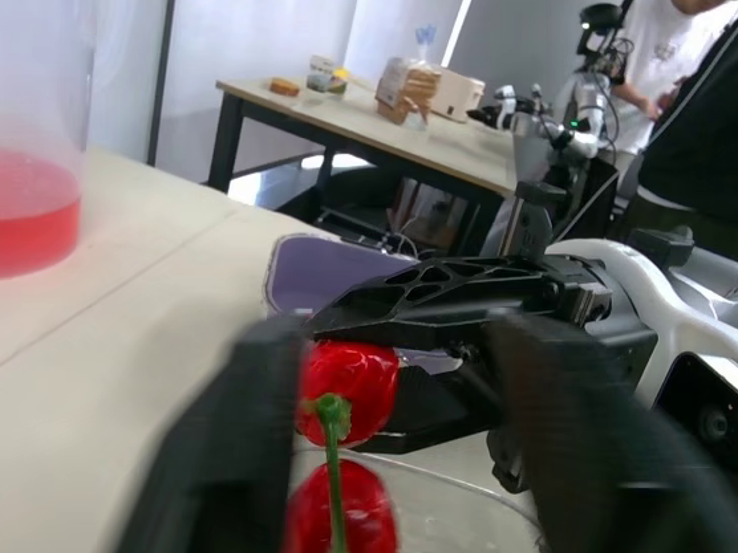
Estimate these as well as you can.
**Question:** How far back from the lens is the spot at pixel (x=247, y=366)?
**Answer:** 7.3cm

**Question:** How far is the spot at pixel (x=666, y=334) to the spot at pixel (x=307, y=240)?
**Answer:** 33.3cm

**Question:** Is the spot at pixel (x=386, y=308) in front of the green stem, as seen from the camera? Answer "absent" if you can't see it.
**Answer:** no

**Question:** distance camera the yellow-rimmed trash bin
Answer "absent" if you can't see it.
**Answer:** absent

